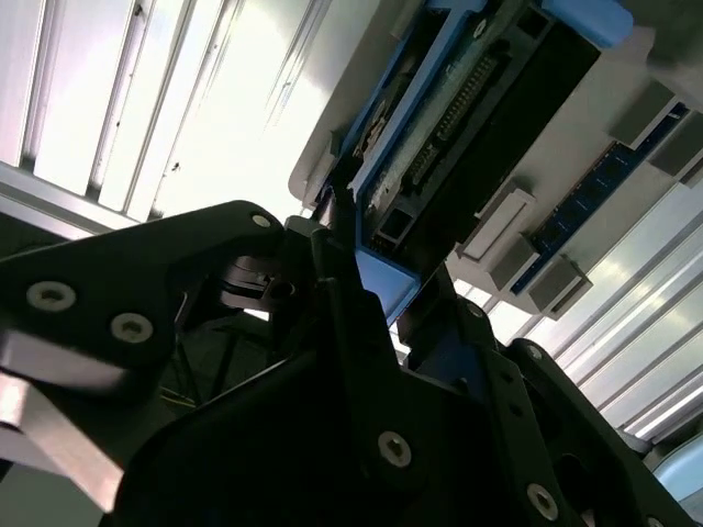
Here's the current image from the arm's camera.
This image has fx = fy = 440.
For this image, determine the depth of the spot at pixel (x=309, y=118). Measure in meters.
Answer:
The depth is 0.254m.
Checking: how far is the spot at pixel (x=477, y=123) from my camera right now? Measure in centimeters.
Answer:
It's about 10.0cm away.
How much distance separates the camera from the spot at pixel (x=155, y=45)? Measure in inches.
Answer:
Depth: 9.2in.
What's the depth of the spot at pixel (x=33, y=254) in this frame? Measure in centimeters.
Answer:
That's 6.8cm.
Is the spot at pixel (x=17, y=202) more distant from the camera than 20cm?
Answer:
Yes.
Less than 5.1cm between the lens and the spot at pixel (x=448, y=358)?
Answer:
No.
